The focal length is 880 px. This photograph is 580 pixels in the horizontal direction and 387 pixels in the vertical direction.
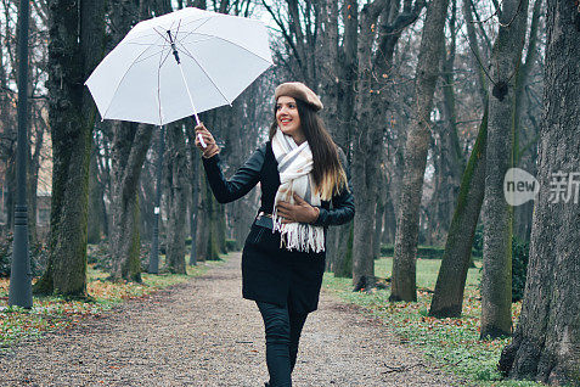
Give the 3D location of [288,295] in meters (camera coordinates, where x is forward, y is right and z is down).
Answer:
(5.27, -0.01, 0.61)

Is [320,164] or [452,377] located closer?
[320,164]

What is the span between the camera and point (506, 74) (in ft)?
33.5

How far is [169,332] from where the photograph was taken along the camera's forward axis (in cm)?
1099

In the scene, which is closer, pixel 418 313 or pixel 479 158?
pixel 479 158

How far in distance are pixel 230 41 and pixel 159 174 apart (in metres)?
19.9

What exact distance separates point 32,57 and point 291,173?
2905cm

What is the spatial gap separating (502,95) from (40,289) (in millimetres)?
8255

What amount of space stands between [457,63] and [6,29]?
67.6 ft

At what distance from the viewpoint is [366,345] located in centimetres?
1024

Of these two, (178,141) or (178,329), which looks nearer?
(178,329)

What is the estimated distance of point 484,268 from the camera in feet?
34.2

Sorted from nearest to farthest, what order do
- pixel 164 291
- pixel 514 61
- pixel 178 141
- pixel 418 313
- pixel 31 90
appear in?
pixel 514 61
pixel 418 313
pixel 164 291
pixel 178 141
pixel 31 90

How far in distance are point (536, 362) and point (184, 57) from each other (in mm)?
3688

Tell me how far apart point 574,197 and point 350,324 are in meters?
6.18

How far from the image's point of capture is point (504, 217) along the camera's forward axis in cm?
1014

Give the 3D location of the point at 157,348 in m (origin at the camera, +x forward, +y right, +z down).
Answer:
(9.41, -1.42, 1.66)

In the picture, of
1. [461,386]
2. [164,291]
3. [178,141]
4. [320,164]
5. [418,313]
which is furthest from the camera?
[178,141]

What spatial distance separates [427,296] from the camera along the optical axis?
17.9 m

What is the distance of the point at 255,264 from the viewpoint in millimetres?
5198

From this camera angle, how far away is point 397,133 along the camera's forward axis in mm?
40810

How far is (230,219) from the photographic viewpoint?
65.7m

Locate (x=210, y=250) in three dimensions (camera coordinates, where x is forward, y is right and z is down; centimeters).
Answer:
(3829, -344, 246)
